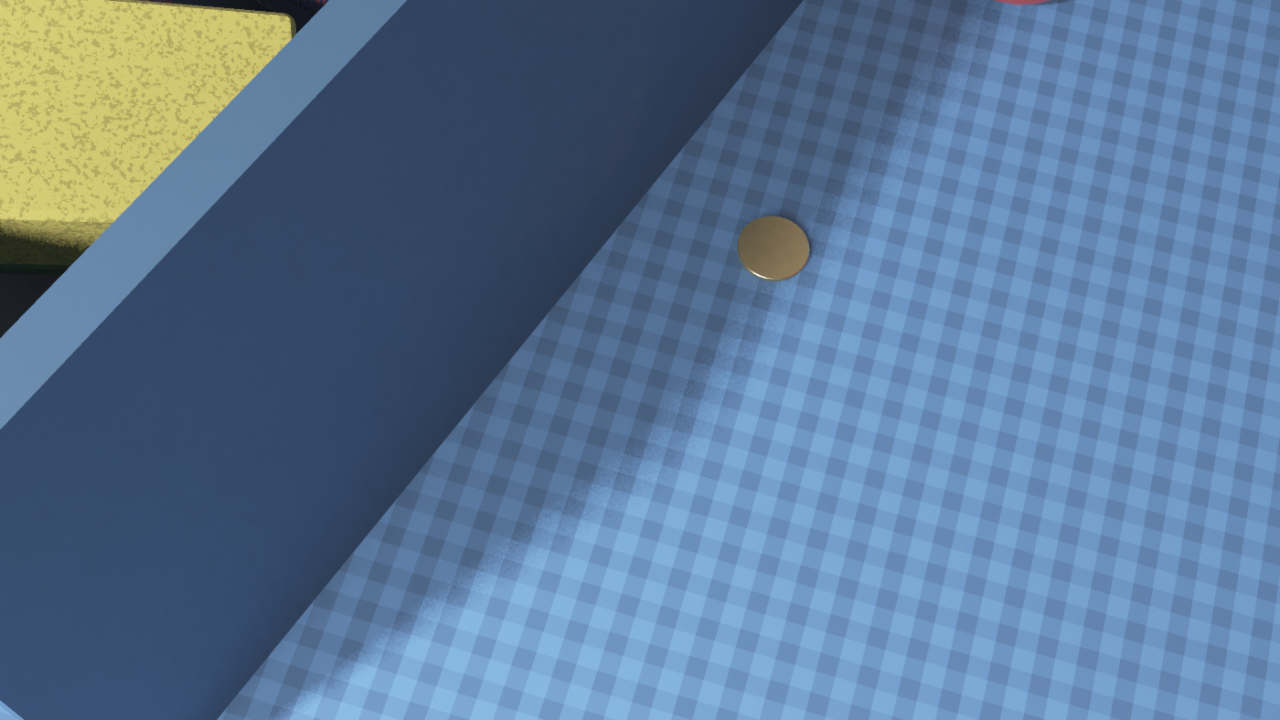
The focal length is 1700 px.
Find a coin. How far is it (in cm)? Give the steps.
Position in the image: (773, 248)
Edge pixels: (737, 248), (808, 248)
Apparent span = 808 - 737 = 71 px
Actual span ≈ 2.4 cm
Distance from the camera = focal length × actual span / apparent span = 1700 × 2.4 / 71 = 57.5 cm
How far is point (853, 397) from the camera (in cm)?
56.0
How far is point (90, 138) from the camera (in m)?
0.435
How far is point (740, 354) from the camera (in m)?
0.565
